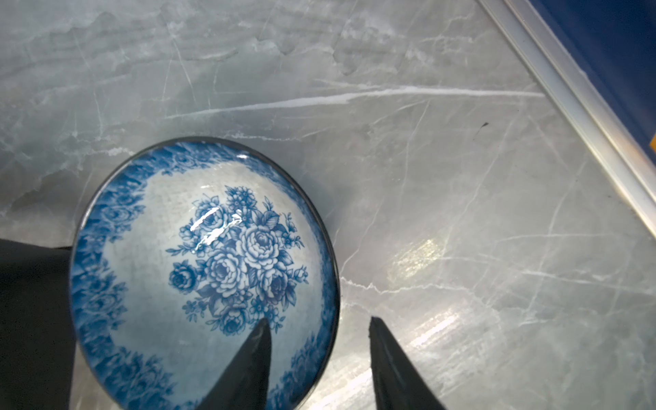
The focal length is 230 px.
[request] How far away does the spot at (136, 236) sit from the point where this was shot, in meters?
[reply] Approximately 0.118 m.
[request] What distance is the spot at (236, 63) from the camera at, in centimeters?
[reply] It's about 14.9 cm away.
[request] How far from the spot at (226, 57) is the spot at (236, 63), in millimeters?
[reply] They're about 8 mm apart.
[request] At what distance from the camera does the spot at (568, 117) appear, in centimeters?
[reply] 13.0 cm.
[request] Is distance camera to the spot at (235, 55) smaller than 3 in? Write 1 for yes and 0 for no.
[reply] 0
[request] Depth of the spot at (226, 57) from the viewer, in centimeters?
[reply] I'd say 15.0 cm.
